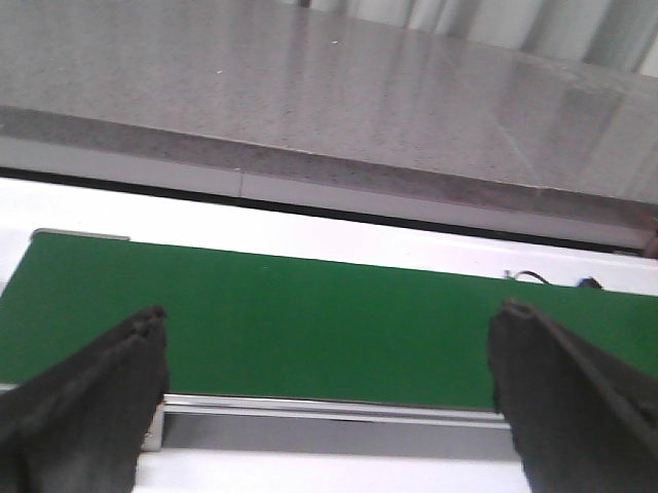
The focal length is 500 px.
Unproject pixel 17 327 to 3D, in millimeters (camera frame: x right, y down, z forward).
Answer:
(-220, 73, 359)

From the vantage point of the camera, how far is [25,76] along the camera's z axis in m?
0.588

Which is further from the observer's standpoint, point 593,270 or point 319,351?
point 593,270

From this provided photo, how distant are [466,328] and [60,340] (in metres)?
0.323

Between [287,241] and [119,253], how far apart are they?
0.691ft

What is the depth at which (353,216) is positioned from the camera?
66.8cm

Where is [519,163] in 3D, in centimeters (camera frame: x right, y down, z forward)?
(25.7, -8.1, 68.5)

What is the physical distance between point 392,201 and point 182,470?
0.400 metres

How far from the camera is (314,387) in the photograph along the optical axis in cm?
36.8

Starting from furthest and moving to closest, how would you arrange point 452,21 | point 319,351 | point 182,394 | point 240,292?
point 452,21, point 240,292, point 319,351, point 182,394

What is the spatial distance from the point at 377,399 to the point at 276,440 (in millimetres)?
96

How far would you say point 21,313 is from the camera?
368 millimetres

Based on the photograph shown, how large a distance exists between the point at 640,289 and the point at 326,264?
46.0 cm

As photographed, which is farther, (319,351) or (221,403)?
(319,351)

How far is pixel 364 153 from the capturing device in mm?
617

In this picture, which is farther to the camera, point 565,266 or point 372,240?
point 565,266

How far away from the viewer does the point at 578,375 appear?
0.080 m

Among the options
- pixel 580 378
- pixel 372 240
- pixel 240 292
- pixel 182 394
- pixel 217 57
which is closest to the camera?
pixel 580 378

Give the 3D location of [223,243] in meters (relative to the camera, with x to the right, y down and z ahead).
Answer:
(-0.121, 0.023, 0.574)

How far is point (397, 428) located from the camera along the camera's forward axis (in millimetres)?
438

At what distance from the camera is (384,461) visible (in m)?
0.412

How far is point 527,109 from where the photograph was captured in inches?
34.20

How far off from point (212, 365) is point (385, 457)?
0.540ft
